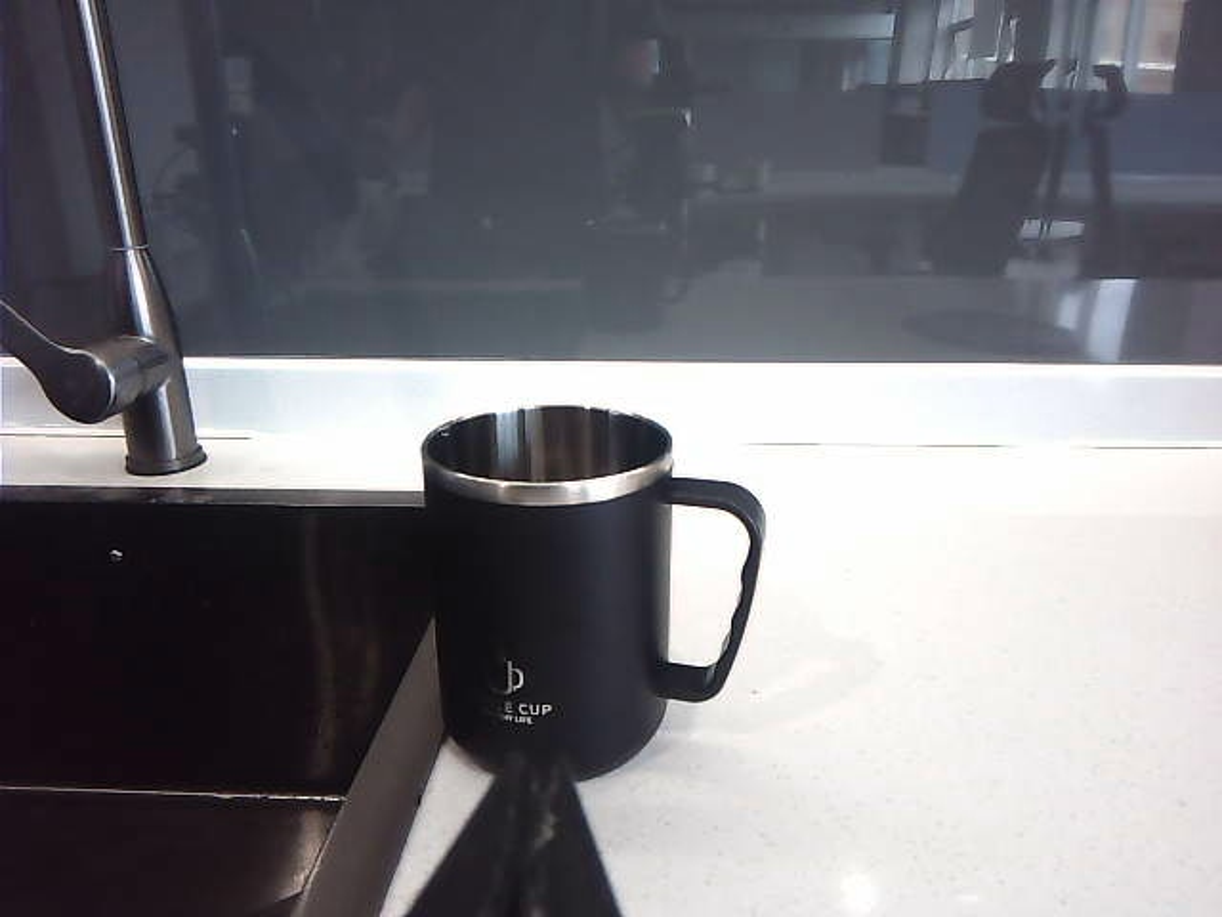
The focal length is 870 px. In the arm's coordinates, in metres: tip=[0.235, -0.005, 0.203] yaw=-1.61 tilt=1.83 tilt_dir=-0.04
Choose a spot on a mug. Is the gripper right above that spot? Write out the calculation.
Mug: at (548, 595)
Spot straight below the gripper: below the picture
Offset right in the picture ~ -0.014 m
Offset up in the picture ~ 0.152 m
Picture right, in the arm's axes = (cos(yaw), sin(yaw)) = (cos(-1.61), sin(-1.61)) = (-0.039, -0.999)
Picture up, in the arm's axes = (-sin(yaw), cos(yaw)) = (0.999, -0.039)
Move = offset right * picture right + offset up * picture up = -0.014 * (-0.039, -0.999) + 0.152 * (0.999, -0.039) = (0.152, 0.008) m
Goal = tip + move = (0.235, -0.005) + (0.152, 0.008) = (0.387, 0.003) m
Distance to move = sqrt(0.152**2 + 0.008**2) = 0.152 m
Lined up (within 0.02 m)? 0.152 >= 0.02, so no
